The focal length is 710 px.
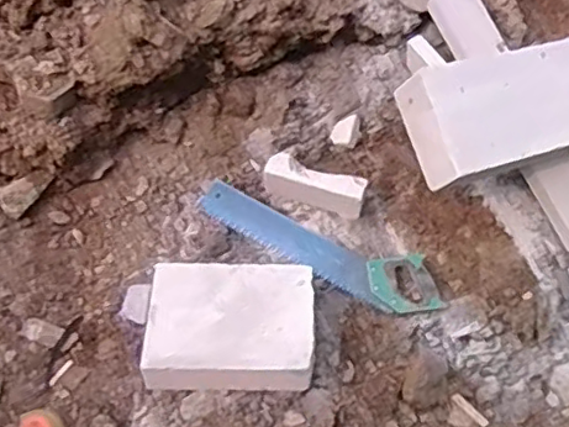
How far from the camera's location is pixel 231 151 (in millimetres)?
1417

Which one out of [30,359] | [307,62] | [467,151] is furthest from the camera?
[307,62]

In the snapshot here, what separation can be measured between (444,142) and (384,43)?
361mm

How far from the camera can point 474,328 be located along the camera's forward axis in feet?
4.226

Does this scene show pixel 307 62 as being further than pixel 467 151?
Yes

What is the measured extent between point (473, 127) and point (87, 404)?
79.5 cm

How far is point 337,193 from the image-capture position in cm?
132.4

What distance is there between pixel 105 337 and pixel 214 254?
240 millimetres

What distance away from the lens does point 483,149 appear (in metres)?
1.147

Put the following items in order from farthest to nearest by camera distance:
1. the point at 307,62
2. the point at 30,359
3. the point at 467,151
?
the point at 307,62
the point at 30,359
the point at 467,151

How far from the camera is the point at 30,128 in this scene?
1273 mm

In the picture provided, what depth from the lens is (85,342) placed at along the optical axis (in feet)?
4.228

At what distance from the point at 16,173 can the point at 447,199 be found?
2.643 ft

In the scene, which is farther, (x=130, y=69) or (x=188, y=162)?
(x=188, y=162)

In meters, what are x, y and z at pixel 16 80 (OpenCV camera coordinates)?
(-0.457, -0.227, 1.227)

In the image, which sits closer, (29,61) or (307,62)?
(29,61)

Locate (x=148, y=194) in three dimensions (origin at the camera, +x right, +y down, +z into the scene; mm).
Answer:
(-261, -38, 1386)

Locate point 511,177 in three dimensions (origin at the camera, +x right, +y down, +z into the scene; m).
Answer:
(0.448, -0.072, 1.384)

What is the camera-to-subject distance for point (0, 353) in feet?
4.225

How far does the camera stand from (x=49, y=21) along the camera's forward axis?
1.201 meters

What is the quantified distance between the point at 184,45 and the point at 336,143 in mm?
378

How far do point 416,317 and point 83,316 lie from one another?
0.601 m

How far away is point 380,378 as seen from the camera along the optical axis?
49.54 inches
